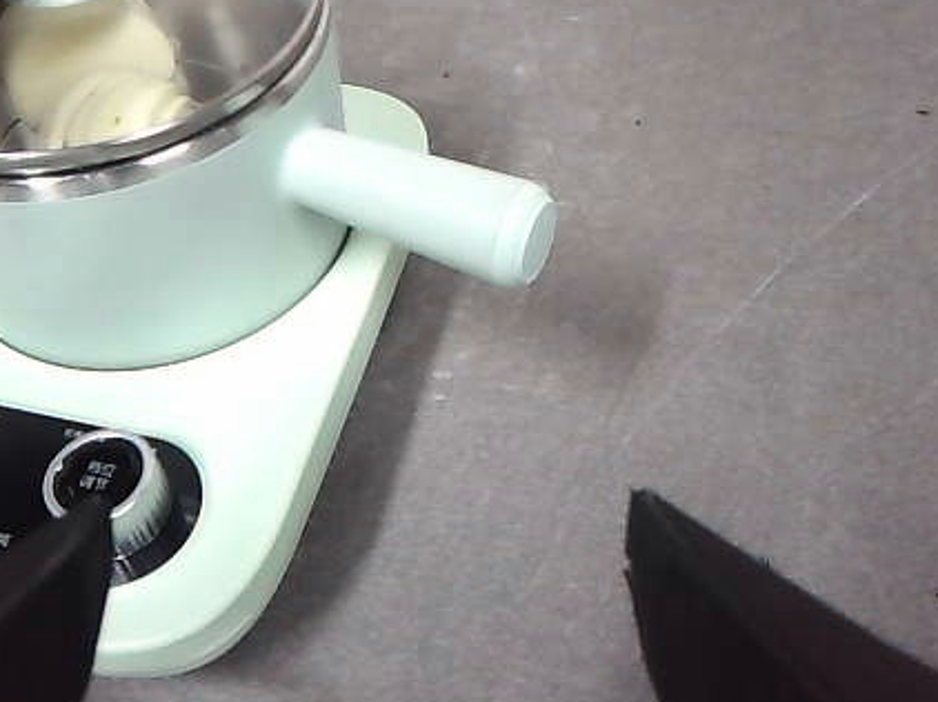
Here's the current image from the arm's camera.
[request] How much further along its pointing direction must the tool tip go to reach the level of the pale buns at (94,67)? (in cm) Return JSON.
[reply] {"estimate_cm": 24.5}
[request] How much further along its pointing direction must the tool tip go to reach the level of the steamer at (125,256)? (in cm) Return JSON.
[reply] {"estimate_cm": 18.0}
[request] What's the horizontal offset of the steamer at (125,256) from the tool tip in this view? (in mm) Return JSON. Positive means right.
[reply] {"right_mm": -72}
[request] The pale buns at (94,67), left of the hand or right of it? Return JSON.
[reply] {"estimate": "left"}
